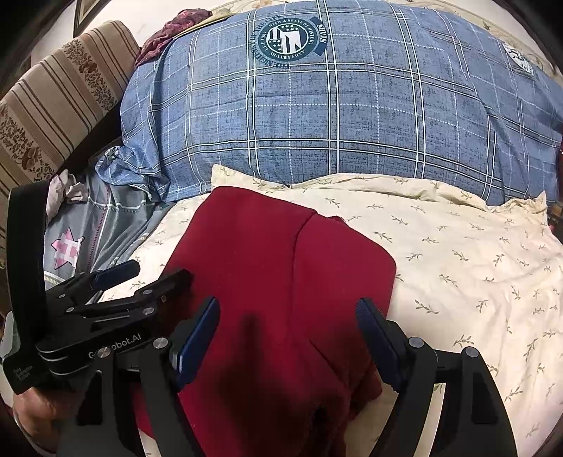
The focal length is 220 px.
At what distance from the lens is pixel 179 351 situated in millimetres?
66

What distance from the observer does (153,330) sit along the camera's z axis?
0.093 meters

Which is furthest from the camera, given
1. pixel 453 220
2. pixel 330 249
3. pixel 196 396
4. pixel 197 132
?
pixel 197 132

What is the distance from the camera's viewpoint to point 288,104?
1.093ft

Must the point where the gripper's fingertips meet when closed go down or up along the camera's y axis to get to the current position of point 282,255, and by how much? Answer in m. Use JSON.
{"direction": "up", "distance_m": 0.025}

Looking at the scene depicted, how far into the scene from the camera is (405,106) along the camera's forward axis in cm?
27.4

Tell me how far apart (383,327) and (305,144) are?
1.105 feet

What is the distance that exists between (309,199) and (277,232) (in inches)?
6.21

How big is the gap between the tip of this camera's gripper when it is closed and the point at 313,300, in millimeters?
21

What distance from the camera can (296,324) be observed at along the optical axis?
132 millimetres

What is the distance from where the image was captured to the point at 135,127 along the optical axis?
425mm

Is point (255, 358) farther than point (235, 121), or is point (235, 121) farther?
point (235, 121)

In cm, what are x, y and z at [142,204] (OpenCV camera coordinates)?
(-32.4, -8.2, 41.0)

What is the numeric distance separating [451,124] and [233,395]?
457 mm

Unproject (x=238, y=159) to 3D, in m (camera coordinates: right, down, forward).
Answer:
(-0.091, -0.158, 0.393)

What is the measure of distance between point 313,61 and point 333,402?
455 millimetres

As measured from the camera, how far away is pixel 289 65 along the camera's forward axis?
30.2cm

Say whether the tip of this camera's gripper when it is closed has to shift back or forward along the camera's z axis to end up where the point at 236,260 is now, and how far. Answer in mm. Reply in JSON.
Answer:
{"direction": "forward", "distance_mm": 47}

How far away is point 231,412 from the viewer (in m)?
0.090

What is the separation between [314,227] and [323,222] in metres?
0.011

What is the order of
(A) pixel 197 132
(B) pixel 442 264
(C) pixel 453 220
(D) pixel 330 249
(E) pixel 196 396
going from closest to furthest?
(E) pixel 196 396, (D) pixel 330 249, (B) pixel 442 264, (C) pixel 453 220, (A) pixel 197 132

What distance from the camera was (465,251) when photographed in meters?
0.204

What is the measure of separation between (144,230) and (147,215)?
48 mm

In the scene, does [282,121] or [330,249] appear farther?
[282,121]

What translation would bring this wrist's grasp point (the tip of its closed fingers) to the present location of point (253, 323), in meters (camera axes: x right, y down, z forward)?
(-0.022, 0.018, 0.006)

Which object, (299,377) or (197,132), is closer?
(299,377)

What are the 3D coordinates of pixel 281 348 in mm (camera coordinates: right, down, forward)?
(-2, 65, 121)
